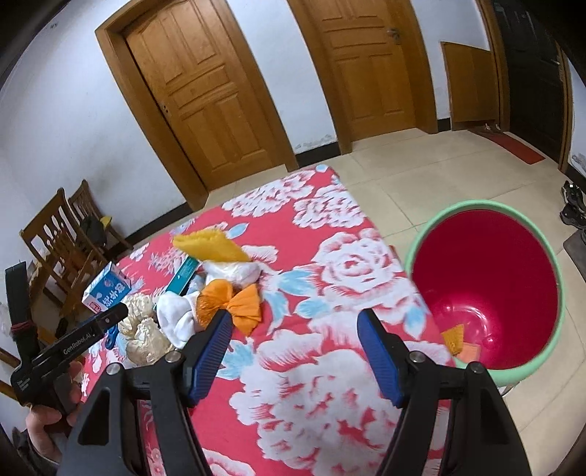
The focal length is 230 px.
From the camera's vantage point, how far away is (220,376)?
0.624ft

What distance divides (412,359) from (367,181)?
4.539ft

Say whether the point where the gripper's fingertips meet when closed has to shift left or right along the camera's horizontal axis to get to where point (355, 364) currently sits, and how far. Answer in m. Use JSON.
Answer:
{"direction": "right", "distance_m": 0.049}

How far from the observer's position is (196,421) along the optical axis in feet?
0.525

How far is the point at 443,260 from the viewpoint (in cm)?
31.1

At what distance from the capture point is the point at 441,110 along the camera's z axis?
4.446 feet

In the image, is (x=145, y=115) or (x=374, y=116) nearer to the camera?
(x=145, y=115)

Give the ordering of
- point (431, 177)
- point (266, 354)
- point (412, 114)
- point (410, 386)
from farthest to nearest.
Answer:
point (412, 114) > point (431, 177) > point (266, 354) > point (410, 386)

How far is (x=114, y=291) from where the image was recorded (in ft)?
1.106

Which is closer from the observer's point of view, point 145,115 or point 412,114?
point 145,115

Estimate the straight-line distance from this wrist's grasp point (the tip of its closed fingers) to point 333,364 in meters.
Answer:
0.073

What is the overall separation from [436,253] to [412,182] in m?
1.077

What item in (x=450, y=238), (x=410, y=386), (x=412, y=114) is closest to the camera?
(x=410, y=386)

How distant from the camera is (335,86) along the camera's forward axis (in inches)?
49.66

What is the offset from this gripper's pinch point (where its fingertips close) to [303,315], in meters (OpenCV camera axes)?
(0.008, 0.022, 0.080)

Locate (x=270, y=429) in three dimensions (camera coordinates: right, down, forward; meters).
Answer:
(-0.019, 0.143, 0.143)

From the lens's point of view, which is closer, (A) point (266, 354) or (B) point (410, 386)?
(B) point (410, 386)

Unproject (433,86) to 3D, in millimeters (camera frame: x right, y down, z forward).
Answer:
(1166, -1401, 1202)

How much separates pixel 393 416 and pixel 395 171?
1447 millimetres

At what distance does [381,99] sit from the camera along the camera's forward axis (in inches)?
58.46

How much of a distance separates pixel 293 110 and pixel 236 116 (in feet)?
1.608

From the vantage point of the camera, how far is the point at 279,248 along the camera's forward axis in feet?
0.941

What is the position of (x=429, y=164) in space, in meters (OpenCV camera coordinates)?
(0.907, -0.605, 1.223)

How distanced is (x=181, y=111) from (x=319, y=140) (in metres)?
1.180

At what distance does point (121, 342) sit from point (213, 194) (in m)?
1.869

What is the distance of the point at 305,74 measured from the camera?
3.845ft

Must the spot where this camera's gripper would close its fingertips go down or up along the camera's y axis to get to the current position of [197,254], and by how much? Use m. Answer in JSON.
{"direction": "up", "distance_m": 0.037}
